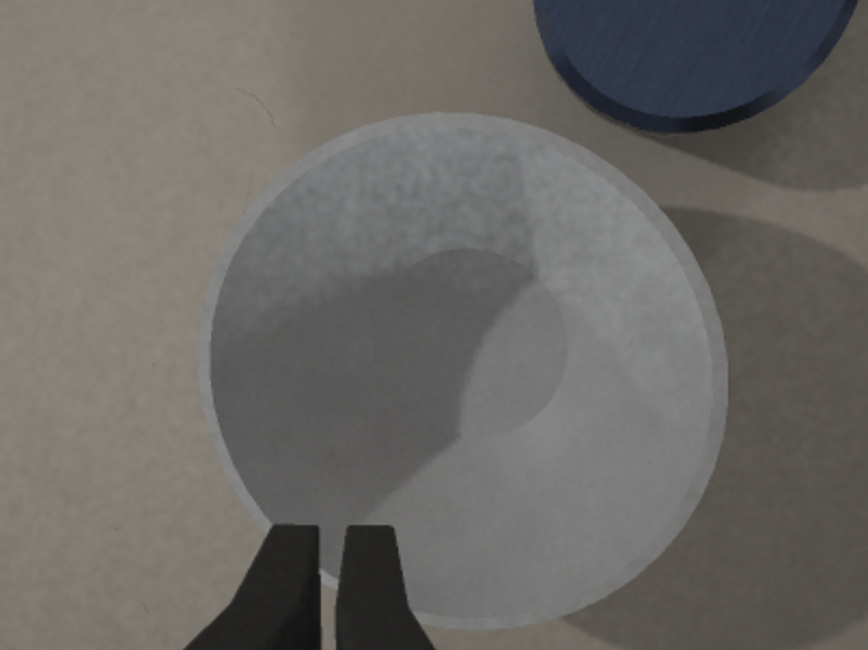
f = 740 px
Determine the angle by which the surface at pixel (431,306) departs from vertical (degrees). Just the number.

90

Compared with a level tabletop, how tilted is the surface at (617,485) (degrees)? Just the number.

54

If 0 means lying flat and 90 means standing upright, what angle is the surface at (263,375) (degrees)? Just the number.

56

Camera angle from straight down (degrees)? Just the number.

16

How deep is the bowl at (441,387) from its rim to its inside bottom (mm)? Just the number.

52

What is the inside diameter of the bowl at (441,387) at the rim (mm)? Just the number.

147

